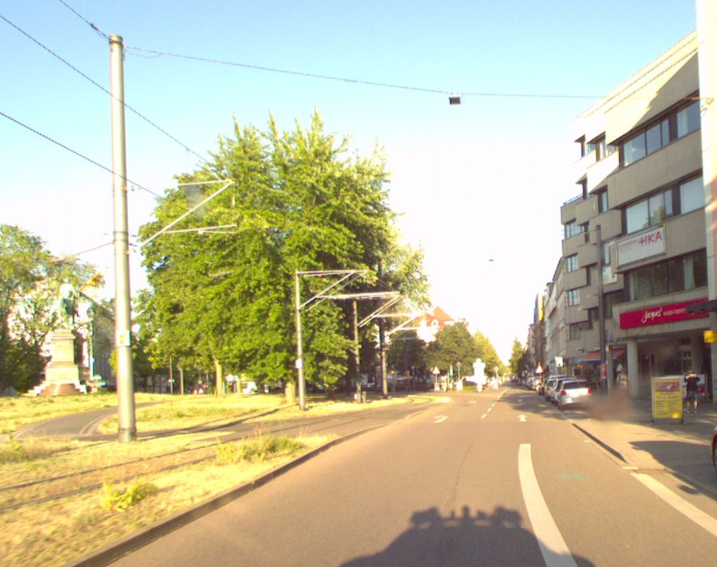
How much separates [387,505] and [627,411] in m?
20.9

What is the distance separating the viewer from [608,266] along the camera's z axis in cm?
4640

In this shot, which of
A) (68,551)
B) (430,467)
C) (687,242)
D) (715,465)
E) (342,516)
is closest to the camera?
(68,551)

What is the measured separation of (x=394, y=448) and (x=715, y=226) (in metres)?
15.5

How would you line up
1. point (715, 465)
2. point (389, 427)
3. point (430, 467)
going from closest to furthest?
point (715, 465) → point (430, 467) → point (389, 427)

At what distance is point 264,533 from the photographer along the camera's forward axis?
6525mm

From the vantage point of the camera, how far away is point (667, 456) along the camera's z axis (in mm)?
10747

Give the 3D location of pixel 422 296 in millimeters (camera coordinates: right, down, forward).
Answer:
(7800, 1523, 74391)

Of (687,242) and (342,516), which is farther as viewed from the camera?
(687,242)

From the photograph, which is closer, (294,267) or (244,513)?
(244,513)

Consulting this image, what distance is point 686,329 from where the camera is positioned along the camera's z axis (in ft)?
103

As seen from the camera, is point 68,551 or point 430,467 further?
point 430,467

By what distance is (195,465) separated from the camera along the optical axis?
12.5 metres

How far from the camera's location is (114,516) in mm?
7288

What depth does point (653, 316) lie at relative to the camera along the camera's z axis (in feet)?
111

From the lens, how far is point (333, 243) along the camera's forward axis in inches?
1477

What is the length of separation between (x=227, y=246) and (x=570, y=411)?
20.1 meters

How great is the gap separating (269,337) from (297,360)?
3952 mm

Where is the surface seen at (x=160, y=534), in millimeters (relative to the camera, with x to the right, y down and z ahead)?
(-1900, 2435, 6431)

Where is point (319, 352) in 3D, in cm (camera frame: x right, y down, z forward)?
(-206, 403, 3843)

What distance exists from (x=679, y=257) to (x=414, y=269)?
141 feet

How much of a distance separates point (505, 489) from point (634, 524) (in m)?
2.55

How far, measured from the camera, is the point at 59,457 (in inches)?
648
